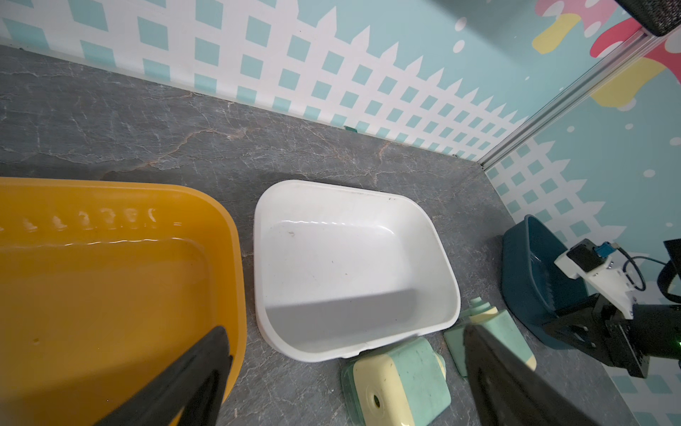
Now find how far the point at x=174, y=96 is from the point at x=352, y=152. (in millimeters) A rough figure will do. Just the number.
278
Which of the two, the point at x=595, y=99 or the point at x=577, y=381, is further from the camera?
point at x=595, y=99
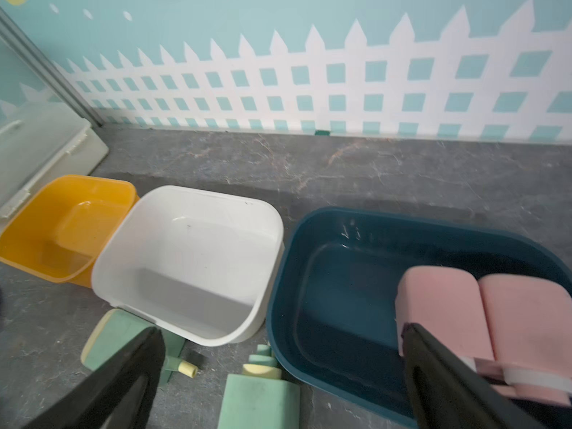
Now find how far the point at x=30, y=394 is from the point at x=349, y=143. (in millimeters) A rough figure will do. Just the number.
572
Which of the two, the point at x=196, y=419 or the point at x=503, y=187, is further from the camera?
point at x=503, y=187
